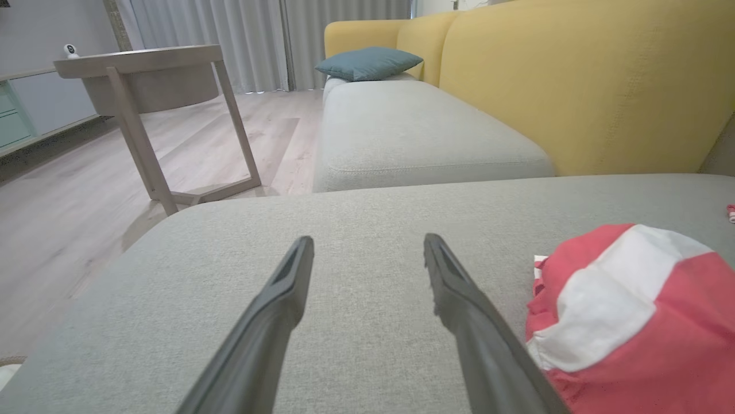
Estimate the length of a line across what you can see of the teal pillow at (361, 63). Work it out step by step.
Physical size ≈ 62.9 cm
Edges: (317, 66), (421, 61)
Apparent size = √((421 - 317)² + (66 - 61)²) = 104 px
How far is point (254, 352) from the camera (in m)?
0.061
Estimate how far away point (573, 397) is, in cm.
14.0
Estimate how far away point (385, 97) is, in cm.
106.1
